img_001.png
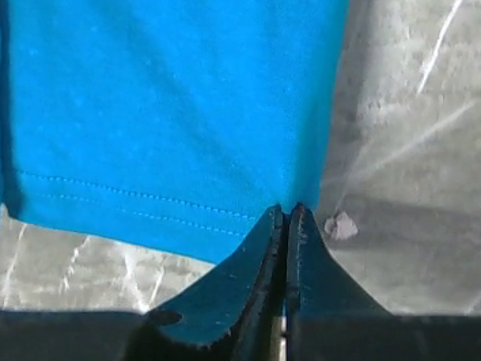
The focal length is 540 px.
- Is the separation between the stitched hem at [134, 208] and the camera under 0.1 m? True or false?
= false
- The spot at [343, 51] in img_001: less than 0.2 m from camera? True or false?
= true
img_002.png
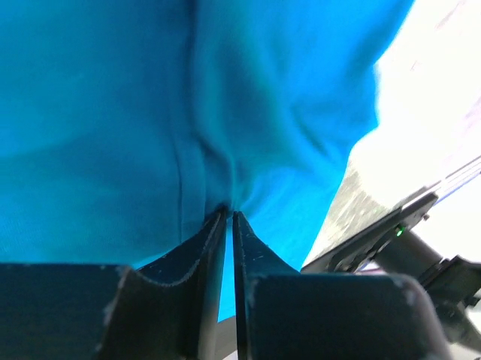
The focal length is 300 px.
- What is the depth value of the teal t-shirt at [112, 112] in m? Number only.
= 0.094
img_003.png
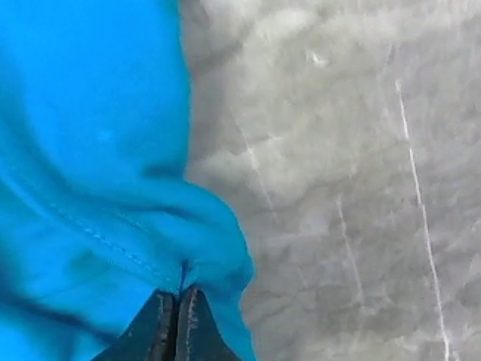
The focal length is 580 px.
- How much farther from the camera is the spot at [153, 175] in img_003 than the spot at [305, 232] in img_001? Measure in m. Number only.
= 0.035
